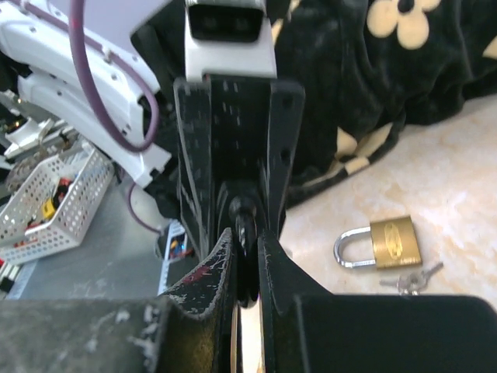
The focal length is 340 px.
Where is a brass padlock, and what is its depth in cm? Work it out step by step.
Position in the image: (393, 237)
Endpoints: (335, 254), (416, 239)
Size in pixels = sqrt((416 - 335)^2 + (254 - 239)^2) = 82 px
Physical size: about 9.9 cm
Distance = focal length * physical size / size in pixels = 340 * 9.9 / 82 = 41.0 cm
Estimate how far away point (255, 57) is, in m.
0.212
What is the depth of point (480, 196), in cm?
41.0
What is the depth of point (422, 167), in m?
0.478
